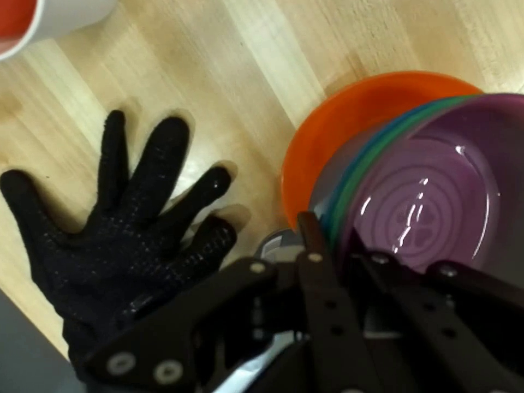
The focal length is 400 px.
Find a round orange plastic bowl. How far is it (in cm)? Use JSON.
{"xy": [385, 94], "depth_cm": 21.8}
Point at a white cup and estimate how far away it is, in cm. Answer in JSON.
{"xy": [63, 15], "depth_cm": 19.0}
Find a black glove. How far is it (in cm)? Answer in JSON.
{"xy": [111, 269], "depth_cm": 30.0}
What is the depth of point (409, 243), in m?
0.199
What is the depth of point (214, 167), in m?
0.270
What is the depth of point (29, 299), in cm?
37.3
